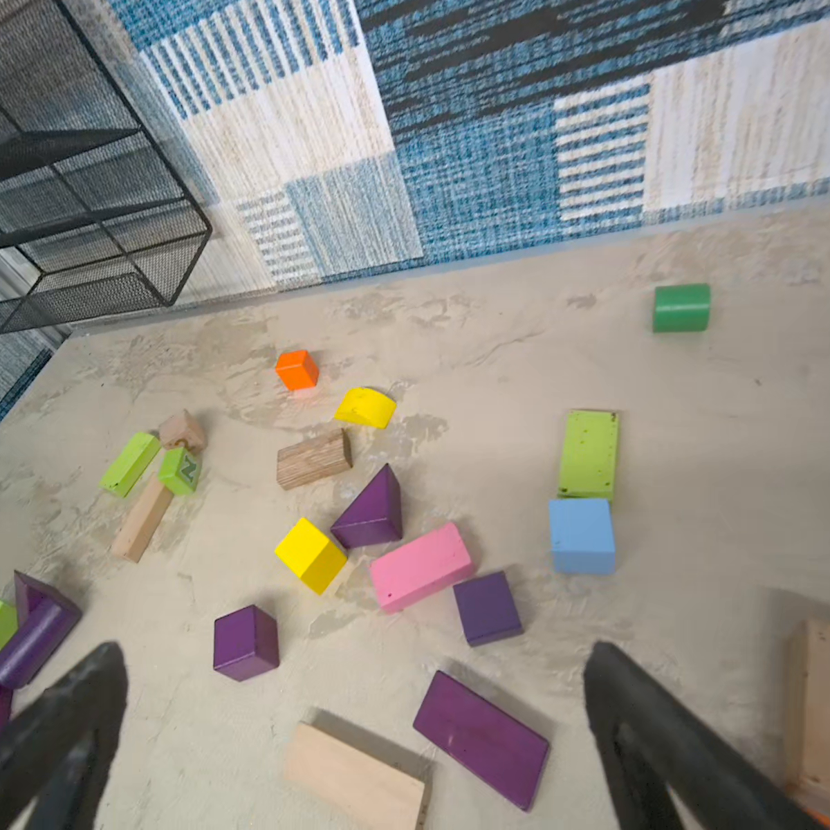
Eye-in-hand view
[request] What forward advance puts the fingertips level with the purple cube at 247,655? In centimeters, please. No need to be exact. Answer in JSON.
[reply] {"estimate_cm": 13}
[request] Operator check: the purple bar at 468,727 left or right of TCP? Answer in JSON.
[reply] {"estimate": "right"}
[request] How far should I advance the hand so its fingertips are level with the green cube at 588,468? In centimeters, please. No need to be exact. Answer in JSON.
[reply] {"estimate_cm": 18}
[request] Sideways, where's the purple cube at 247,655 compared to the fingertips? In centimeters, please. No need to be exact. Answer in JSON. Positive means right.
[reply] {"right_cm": -7}
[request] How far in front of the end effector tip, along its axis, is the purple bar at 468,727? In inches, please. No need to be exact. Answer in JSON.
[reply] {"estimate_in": 3}
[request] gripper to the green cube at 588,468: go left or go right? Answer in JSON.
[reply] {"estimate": "right"}
